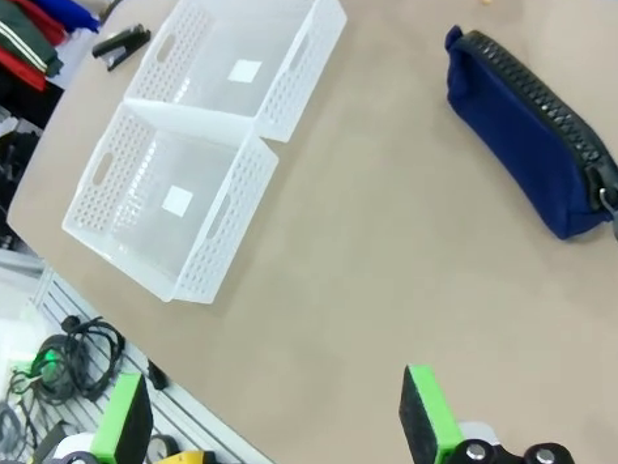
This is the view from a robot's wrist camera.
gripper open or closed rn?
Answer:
Open
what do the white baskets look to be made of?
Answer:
White plastic
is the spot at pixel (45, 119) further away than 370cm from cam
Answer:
Nope
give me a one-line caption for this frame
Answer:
A gripper with green-edged fingers over a tan table holding white baskets and a zippered pouch.
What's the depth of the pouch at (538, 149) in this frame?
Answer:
35.1cm
